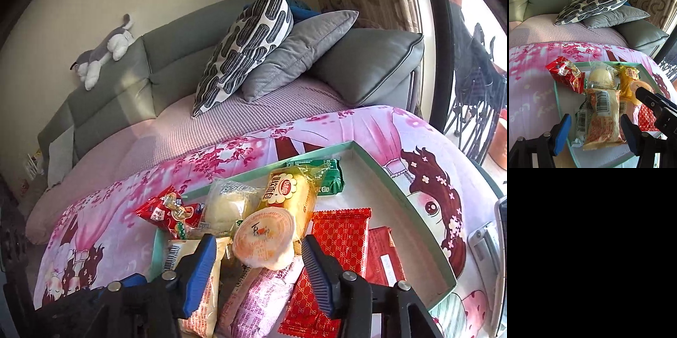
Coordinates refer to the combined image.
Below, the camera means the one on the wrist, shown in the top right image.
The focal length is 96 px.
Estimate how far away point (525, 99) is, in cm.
16.4
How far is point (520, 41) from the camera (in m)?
0.28
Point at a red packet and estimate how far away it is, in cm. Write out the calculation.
Pixel: (566, 74)
Edges: (561, 82), (575, 65)
Span in the image = √((575 - 561)² + (82 - 65)²) = 22 px
Actual span ≈ 4.3 cm
Depth = focal length · actual span / span in the image = 96 · 4.3 / 22 = 18.8 cm
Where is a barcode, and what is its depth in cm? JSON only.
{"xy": [602, 102], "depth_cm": 13.4}
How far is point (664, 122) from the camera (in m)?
0.07
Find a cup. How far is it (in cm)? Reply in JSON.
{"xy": [636, 97], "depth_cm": 12.8}
